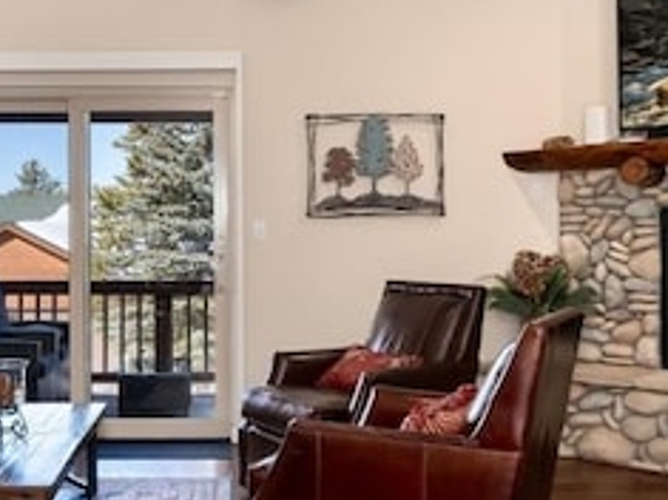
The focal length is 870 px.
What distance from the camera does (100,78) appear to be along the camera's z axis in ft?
15.9

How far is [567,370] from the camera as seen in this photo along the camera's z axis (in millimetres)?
2616

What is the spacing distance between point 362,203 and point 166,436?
1786 millimetres

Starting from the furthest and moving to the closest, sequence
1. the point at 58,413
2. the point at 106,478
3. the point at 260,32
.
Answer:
1. the point at 260,32
2. the point at 106,478
3. the point at 58,413

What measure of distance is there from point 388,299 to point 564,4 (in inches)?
77.7

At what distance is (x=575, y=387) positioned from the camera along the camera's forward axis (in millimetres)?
4786

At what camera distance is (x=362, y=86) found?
495cm

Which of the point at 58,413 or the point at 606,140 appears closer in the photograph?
the point at 58,413

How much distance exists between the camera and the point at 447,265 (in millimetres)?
5044

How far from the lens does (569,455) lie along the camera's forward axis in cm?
481

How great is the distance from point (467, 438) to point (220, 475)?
6.96ft

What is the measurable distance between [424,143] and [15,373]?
2736mm

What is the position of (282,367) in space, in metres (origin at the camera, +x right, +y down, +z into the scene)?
(-0.26, 0.57, 4.18)

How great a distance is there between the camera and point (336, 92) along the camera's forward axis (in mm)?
4933

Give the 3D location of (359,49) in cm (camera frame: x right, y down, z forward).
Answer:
(12, -112, 495)

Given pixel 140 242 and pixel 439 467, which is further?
pixel 140 242

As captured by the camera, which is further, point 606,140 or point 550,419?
point 606,140

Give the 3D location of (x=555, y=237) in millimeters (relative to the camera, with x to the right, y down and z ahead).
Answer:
(1208, -71, 5087)

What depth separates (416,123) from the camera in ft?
16.4

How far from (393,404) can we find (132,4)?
2.87m

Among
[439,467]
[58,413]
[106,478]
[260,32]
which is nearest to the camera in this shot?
[439,467]

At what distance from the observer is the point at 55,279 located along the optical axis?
5.02 meters

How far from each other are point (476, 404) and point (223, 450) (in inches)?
104
